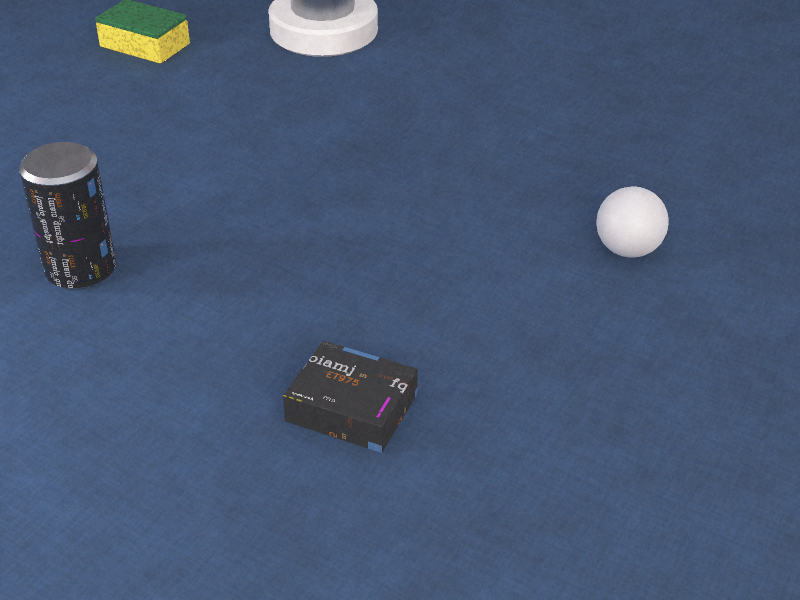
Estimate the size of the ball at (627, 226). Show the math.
Real size ≈ 6.5 cm
Edges: (607, 247), (657, 197)
Apparent size = √((657 − 607)² + (247 − 197)²) = 71 px
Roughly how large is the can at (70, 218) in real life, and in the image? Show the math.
Real size ≈ 13.3 cm
Edges: (53, 143), (87, 287)
Apparent size = √((87 − 53)² + (287 − 143)²) = 148 px
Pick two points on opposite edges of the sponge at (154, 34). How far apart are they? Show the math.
Real size ≈ 11.3 cm
Edges: (95, 18), (188, 43)
Apparent size = √((188 − 95)² + (43 − 18)²) = 96 px
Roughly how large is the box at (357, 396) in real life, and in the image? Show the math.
Real size ≈ 9.1 cm
Edges: (296, 377), (405, 412)
Apparent size = √((405 − 296)² + (412 − 377)²) = 114 px
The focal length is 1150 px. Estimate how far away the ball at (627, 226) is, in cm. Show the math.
Depth = focal length × real size ÷ apparent size = 1150 × 6.5 ÷ 71 = 105.3 cm
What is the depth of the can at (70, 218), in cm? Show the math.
Depth = focal length × real size ÷ apparent size = 1150 × 13.3 ÷ 148 = 103.3 cm
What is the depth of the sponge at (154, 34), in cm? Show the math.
Depth = focal length × real size ÷ apparent size = 1150 × 11.3 ÷ 96 = 135.4 cm
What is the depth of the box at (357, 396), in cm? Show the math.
Depth = focal length × real size ÷ apparent size = 1150 × 9.1 ÷ 114 = 91.8 cm
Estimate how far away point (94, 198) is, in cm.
101.0
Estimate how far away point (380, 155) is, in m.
1.234
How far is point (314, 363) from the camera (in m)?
0.939
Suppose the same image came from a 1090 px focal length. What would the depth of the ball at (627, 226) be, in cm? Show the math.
Depth = focal length × real size ÷ apparent size = 1090 × 6.5 ÷ 71 = 99.8 cm
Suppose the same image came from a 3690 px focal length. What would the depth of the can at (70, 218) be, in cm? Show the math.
Depth = focal length × real size ÷ apparent size = 3690 × 13.3 ÷ 148 = 331.6 cm
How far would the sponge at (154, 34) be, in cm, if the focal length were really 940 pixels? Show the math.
Depth = focal length × real size ÷ apparent size = 940 × 11.3 ÷ 96 = 110.6 cm
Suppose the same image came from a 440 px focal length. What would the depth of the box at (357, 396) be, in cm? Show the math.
Depth = focal length × real size ÷ apparent size = 440 × 9.1 ÷ 114 = 35.1 cm
